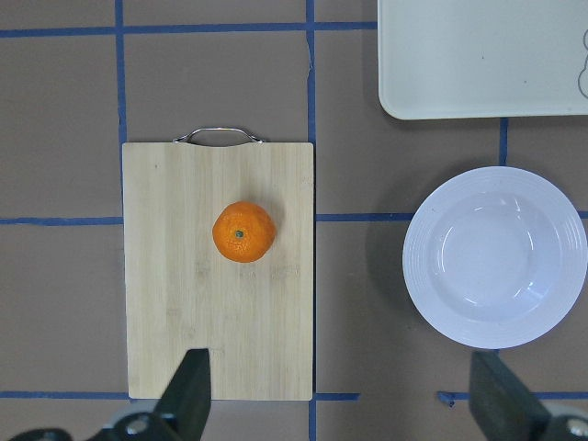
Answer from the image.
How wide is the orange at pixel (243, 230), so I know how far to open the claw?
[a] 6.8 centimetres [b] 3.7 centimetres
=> a
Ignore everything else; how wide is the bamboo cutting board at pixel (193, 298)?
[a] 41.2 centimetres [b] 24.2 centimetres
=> b
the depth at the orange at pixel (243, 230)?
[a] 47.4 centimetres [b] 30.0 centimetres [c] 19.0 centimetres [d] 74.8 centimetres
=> a
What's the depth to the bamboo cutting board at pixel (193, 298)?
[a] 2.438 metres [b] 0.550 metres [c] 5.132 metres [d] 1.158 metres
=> b
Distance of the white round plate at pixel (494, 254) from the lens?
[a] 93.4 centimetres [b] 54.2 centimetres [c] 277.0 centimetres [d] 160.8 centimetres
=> b
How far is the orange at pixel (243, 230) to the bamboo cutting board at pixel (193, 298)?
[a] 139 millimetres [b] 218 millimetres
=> a
